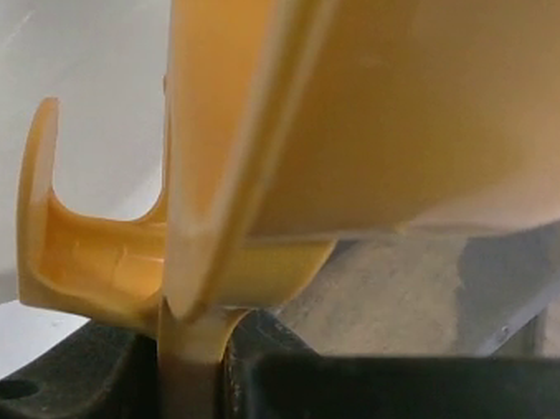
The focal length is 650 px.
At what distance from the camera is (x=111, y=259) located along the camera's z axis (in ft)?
0.396

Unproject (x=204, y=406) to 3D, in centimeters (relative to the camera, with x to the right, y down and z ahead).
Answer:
(-1.1, 2.8, 9.1)

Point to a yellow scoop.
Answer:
(476, 14)

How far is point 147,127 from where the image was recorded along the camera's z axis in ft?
0.787

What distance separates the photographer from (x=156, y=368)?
0.094 metres

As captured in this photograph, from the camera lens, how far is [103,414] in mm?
64

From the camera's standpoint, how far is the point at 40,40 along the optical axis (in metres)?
0.200

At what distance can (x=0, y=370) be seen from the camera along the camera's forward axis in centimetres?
23.2

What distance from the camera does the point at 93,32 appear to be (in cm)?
21.2

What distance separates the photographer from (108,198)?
23.7 centimetres

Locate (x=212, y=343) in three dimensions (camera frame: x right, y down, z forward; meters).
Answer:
(-0.010, 0.019, 0.094)
